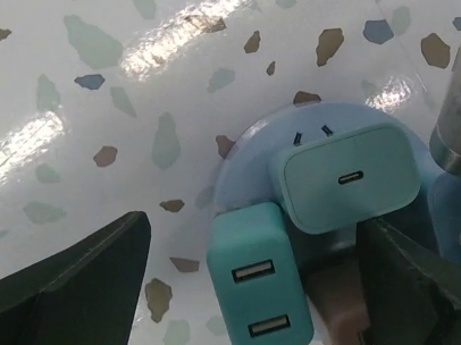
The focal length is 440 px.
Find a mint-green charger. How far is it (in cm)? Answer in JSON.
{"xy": [348, 178], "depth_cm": 13.4}
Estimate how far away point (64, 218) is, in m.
0.186
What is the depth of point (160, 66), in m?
0.188
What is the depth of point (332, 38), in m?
0.205
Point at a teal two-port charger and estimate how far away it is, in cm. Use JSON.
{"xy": [259, 294], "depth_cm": 12.9}
